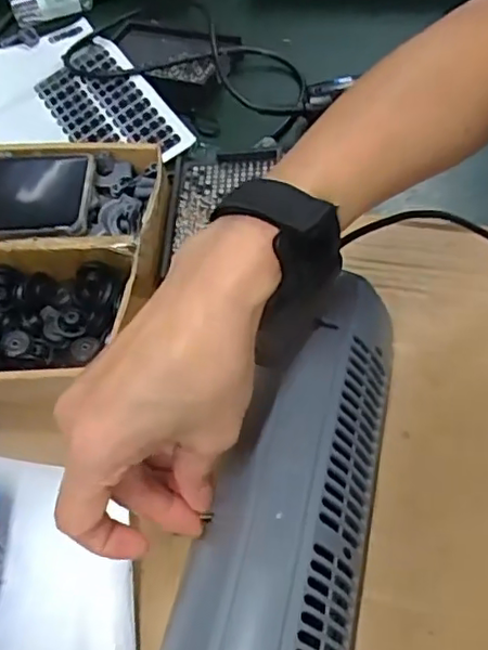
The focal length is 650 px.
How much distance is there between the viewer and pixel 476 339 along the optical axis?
44.0 centimetres

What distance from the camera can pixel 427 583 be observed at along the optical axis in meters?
0.348

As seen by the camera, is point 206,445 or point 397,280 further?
point 397,280

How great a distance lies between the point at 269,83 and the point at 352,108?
1.141ft

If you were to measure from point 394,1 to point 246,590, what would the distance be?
0.638 metres

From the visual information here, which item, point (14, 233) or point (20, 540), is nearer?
point (20, 540)

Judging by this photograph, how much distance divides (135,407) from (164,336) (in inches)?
1.22

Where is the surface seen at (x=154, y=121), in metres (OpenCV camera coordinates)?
(-0.082, -0.187, 0.583)

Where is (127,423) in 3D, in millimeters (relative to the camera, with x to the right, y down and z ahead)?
(-46, 39, 259)

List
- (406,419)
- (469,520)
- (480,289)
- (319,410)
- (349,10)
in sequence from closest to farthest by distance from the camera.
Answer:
1. (319,410)
2. (469,520)
3. (406,419)
4. (480,289)
5. (349,10)

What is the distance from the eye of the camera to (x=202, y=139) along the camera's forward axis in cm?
58.5

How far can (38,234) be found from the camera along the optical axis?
1.430 ft

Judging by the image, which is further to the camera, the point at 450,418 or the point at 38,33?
the point at 38,33

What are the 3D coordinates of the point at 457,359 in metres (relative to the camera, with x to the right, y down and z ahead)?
(0.142, 0.022, 0.433)

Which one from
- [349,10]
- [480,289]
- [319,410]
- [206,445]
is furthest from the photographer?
[349,10]

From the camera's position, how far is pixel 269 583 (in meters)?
0.283

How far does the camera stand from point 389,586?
0.349 m

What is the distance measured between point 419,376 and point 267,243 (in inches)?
7.88

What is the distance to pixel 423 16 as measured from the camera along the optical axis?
2.208 feet

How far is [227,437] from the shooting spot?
285 mm

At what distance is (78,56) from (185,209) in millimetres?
267

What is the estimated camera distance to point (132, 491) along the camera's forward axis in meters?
0.299

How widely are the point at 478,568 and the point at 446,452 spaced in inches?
2.67
